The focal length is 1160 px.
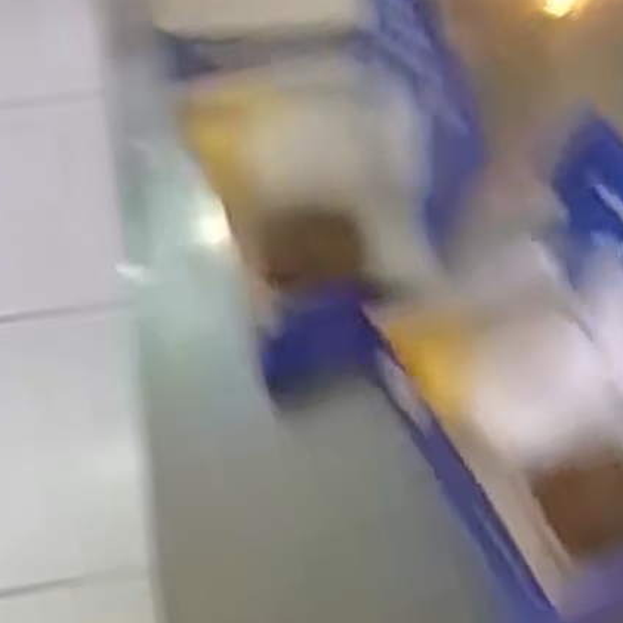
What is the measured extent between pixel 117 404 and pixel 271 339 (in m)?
1.24

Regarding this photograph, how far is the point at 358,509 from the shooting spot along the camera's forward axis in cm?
66.5

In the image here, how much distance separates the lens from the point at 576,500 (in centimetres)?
59.5

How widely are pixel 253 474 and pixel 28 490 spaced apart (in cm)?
131.9

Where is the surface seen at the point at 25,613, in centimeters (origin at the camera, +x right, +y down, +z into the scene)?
(-36.3, 38.5, 150.2)

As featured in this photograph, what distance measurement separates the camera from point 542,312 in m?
0.61

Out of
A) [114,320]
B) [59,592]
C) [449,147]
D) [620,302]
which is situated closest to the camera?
[620,302]

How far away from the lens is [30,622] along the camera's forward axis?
4.952 ft

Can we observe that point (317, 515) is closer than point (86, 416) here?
Yes

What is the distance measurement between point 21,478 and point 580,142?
5.072 ft

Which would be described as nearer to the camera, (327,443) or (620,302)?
(620,302)

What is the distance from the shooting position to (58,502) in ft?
6.40

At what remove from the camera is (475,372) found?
1.995 feet

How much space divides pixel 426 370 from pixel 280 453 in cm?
13.1

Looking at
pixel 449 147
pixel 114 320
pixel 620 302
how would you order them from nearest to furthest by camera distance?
pixel 620 302 < pixel 449 147 < pixel 114 320

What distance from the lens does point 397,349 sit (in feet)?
1.99

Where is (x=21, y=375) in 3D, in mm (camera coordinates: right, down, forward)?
(-453, 100, 1844)

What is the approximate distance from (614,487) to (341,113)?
0.28 m

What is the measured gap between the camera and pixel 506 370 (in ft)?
1.99

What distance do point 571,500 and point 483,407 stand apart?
2.62 inches

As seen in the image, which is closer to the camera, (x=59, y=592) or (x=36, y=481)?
(x=59, y=592)

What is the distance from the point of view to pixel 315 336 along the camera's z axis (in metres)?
0.67

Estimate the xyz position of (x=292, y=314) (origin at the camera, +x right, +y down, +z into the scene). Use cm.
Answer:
(-1.1, 0.2, 67.0)
